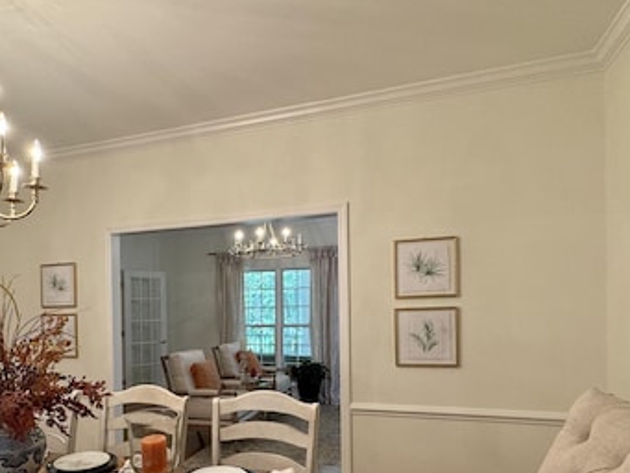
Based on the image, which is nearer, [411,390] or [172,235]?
[411,390]

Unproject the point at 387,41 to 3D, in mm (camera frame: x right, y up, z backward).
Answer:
(306, 904, -2618)

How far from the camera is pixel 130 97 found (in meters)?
2.89

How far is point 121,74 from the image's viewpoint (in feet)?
8.65

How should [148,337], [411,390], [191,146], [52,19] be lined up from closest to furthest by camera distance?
1. [52,19]
2. [411,390]
3. [191,146]
4. [148,337]

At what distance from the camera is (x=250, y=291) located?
7778 millimetres

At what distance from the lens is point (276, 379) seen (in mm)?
7000

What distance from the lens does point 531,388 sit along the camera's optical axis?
2.79 m

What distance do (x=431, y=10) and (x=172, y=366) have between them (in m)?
4.19

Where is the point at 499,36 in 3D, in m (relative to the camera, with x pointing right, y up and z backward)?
(0.83, 0.91, -2.68)

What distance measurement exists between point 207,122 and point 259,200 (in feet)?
2.12

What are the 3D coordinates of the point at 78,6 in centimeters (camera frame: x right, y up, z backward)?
(-99, 93, -205)

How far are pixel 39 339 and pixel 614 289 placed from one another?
2.68m

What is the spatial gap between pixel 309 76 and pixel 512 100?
1116mm

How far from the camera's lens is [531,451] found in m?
2.73

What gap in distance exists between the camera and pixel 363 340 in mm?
3027

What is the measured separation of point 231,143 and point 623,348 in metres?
2.49

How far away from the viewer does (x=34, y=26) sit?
7.03 ft

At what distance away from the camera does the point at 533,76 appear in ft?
9.85

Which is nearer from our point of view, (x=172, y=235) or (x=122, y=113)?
(x=122, y=113)

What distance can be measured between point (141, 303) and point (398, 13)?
541cm

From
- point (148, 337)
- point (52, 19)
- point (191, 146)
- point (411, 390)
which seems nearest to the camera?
point (52, 19)

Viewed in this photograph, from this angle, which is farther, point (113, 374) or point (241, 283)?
point (241, 283)
